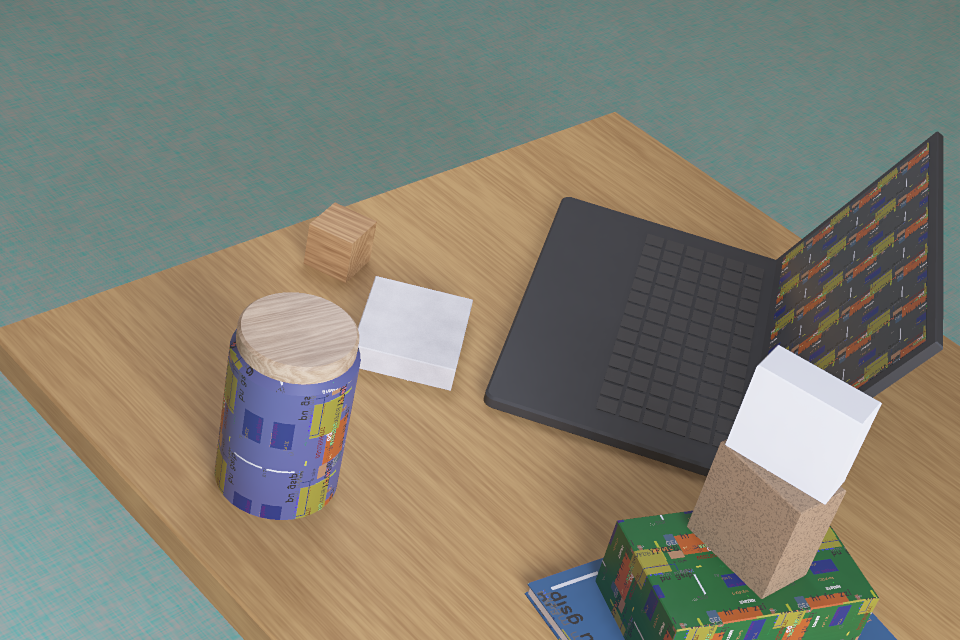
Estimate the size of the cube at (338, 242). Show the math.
Physical span: about 5.8 cm
Opposite edges: (325, 273), (353, 211)
Apparent span = sqrt((353 - 325)^2 + (273 - 211)^2) = 68 px
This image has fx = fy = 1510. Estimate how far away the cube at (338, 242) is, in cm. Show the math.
Depth = focal length * physical span / apparent span = 1510 * 5.8 / 68 = 128.8 cm
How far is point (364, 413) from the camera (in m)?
1.15
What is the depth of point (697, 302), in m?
1.32
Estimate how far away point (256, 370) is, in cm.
96.9
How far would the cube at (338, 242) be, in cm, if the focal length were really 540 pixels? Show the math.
Depth = focal length * physical span / apparent span = 540 * 5.8 / 68 = 46.1 cm
